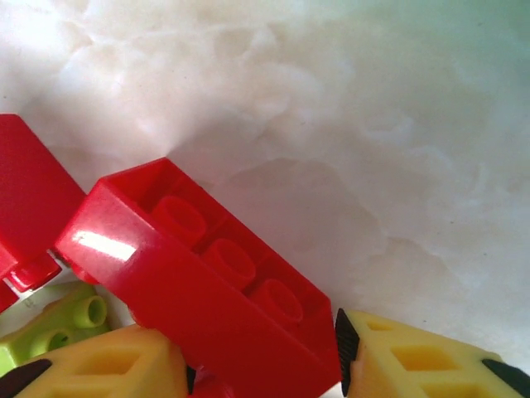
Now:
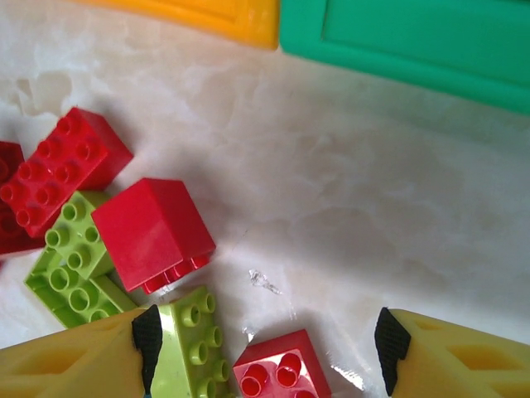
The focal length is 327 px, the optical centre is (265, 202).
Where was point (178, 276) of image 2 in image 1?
[26, 285]
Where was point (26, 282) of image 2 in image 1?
out of view
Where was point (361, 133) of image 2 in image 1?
[329, 25]
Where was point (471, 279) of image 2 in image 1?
[481, 262]
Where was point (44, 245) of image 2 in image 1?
out of view
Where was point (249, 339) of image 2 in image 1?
hidden
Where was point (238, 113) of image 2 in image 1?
out of view
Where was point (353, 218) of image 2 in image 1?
[312, 176]
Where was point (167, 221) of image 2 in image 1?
out of view
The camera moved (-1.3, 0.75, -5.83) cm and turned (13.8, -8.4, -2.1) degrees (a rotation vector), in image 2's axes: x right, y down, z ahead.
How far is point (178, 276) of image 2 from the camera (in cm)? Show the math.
In image 1: (26, 285)
Lens distortion: small
With the camera's turn undone = (26, 285) rotated by (-13.8, 8.4, 2.1) degrees = (72, 355)
Disparity in x = 72 − 178 = -106 px
Pixels from centre = 72 − 265 = -193 px
Depth = (focal length × move right − pixels from centre × move ahead) / disparity = (327 × (-1.3) − (-193) × (-5.83)) / (-106) = (-425.1 − 1125.19) / (-106) = -1550.29 / (-106) = 14.6 cm
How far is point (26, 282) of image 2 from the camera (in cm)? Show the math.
In image 1: out of view, so can't triangulate
Estimated depth ≈ 17.1 cm
